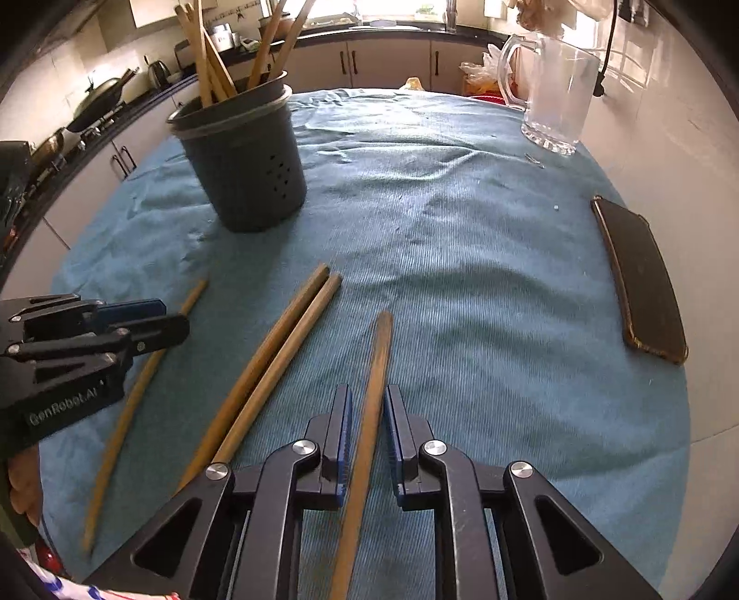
Point (258,478) closer than point (223,374)?
Answer:
Yes.
Check whether point (473,110) lies at a greater depth than point (286,193).
Answer:
Yes.
Find the real distance, not the image one, between point (232,95) and point (286,193). I need it in centimetres.
Answer:
About 9.3 cm, straight-line.
Is the camera closer to point (370,560) than to point (531,214)?
Answer:
Yes.
At what distance from the camera does point (232,95) appear, in centimetres?
Answer:
That's 14.0 cm.
Could you tell me how far apart point (258,478) and point (370,560) really are, in centimetres?
Answer:
Roughly 7.2 cm.
